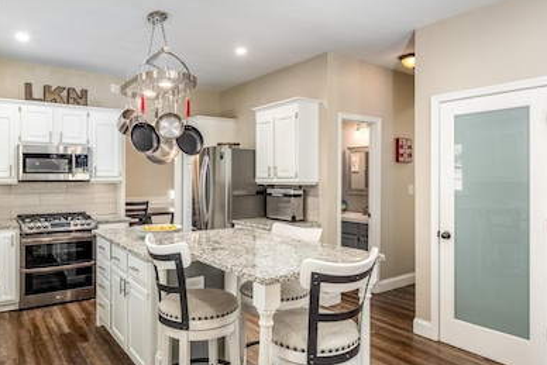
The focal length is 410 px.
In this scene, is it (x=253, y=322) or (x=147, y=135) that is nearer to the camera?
(x=147, y=135)

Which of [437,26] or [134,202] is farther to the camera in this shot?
[134,202]

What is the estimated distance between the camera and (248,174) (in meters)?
5.24

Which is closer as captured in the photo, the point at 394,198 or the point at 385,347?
the point at 385,347

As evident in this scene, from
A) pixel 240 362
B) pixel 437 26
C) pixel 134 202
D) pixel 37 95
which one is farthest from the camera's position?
pixel 134 202

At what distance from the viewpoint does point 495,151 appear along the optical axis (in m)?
3.36

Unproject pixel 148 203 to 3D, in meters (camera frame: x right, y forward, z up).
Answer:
(-2.07, 6.55, -0.36)

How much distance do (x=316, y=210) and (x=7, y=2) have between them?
11.6 feet

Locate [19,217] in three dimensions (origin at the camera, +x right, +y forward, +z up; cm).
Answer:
(-300, 456, -42)

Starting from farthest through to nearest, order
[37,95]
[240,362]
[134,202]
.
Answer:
[134,202] > [37,95] > [240,362]

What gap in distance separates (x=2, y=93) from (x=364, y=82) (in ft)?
14.1

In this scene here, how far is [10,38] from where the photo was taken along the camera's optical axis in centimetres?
398

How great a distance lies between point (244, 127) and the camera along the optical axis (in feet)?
19.4

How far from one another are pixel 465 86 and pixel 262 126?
2.31m

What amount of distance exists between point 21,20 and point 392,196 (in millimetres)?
4440

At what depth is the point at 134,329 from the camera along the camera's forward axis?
9.19 feet

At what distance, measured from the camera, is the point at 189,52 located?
4.58 metres

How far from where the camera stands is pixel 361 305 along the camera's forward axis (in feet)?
6.06

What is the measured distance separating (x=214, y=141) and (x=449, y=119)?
10.3ft

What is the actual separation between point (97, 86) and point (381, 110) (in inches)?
145

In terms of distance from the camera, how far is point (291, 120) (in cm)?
463

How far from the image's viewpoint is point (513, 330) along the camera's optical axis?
3193 millimetres

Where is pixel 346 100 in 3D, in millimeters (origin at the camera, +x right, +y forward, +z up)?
(811, 4796, 922)
